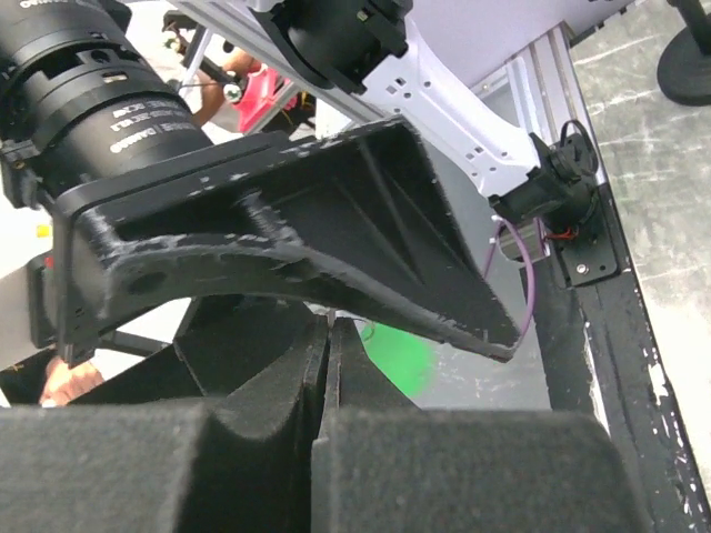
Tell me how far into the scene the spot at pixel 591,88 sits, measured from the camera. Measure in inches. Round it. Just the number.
25

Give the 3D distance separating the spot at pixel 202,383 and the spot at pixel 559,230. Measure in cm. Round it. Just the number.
51

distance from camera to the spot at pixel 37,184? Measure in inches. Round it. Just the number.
6

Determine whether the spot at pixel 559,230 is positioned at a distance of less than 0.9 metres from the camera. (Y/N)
Y

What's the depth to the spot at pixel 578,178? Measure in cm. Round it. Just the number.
53

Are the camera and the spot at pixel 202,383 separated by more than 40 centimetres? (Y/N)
N

